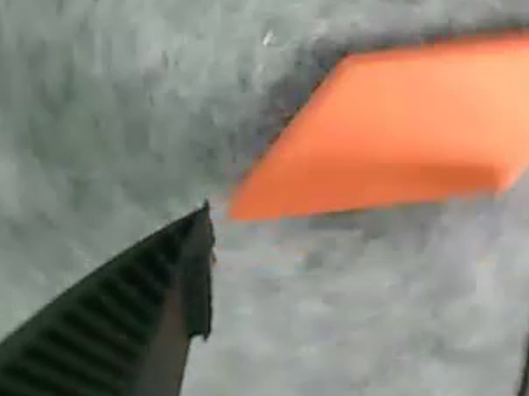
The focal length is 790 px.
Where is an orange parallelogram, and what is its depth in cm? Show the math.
Pixel: (445, 139)
Opposite edges: (428, 42), (447, 196)
Size in pixels = √((447 − 428)² + (196 − 42)²) = 155 px
Physical size ≈ 2.6 cm
Distance from the camera = focal length × physical size ÷ size in pixels = 790 × 2.6 ÷ 155 = 13.3 cm
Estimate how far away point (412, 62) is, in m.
0.127
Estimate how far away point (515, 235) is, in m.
0.143
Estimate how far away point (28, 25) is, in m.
0.145
